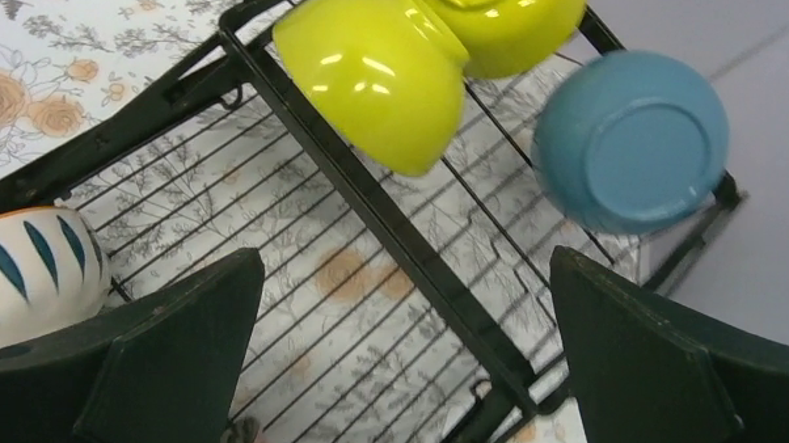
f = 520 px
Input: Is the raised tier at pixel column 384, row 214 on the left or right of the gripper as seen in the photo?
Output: left
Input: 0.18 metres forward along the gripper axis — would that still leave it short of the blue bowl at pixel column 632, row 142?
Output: no
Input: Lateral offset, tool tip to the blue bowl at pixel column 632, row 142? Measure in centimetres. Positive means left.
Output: -12.4
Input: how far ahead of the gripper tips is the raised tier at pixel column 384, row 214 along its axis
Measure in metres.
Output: 0.078
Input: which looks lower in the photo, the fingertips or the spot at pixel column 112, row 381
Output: the spot at pixel column 112, row 381
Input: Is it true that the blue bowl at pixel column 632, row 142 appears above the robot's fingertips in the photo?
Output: yes
